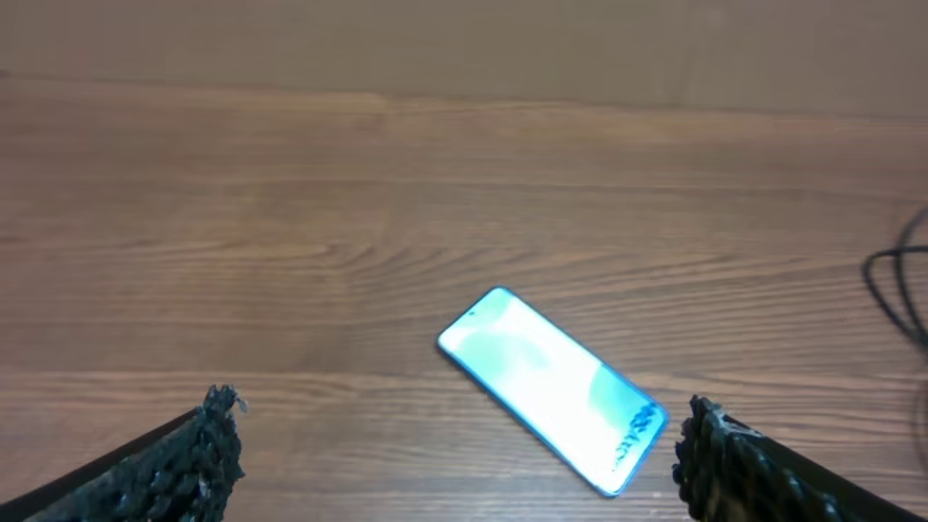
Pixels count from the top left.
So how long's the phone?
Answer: I'd guess 15.6 centimeters.
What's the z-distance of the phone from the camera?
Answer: Maybe 31.6 centimeters.
